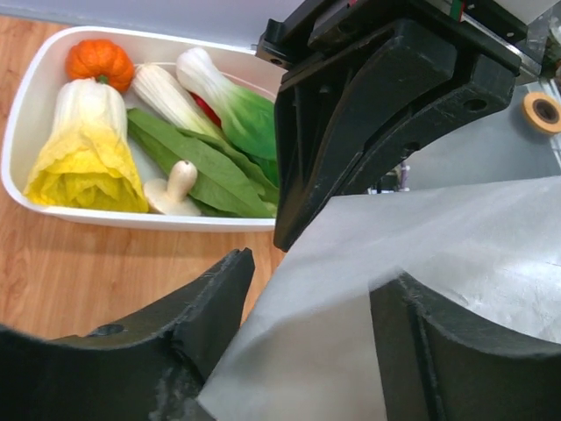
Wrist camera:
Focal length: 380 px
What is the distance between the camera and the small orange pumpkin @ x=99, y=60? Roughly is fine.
50 centimeters
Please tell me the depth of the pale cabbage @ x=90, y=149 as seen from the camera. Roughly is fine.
42 centimeters
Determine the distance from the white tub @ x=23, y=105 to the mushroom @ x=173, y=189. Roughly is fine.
19 centimeters
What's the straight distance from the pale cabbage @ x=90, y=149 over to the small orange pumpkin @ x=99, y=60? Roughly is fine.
15 centimeters
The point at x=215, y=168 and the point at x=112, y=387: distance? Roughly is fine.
44 centimeters
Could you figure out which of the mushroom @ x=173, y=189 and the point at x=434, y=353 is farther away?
the mushroom @ x=173, y=189
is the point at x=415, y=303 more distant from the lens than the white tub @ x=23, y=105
nope
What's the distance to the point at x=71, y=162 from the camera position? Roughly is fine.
41 centimeters
